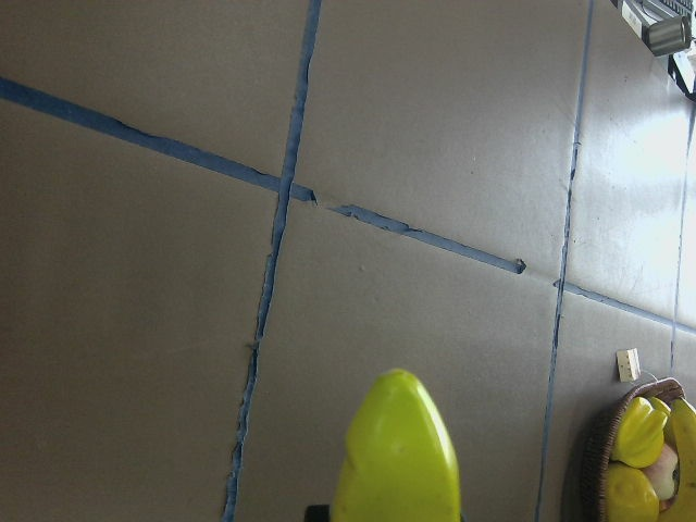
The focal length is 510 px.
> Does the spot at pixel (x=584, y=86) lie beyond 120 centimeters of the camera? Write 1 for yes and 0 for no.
0
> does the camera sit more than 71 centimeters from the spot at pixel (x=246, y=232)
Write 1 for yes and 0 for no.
0
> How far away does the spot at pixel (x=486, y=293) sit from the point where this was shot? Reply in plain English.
That's 49.8 centimeters.
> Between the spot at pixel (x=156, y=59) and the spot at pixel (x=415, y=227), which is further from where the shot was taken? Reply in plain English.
Looks like the spot at pixel (x=415, y=227).
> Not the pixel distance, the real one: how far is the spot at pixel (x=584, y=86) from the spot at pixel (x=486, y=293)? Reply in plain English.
Looks like 32.3 centimeters.
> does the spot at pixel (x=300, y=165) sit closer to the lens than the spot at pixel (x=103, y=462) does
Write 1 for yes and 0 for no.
0
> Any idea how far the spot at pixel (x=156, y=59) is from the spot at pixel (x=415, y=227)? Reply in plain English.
It comes to 23.6 centimeters.
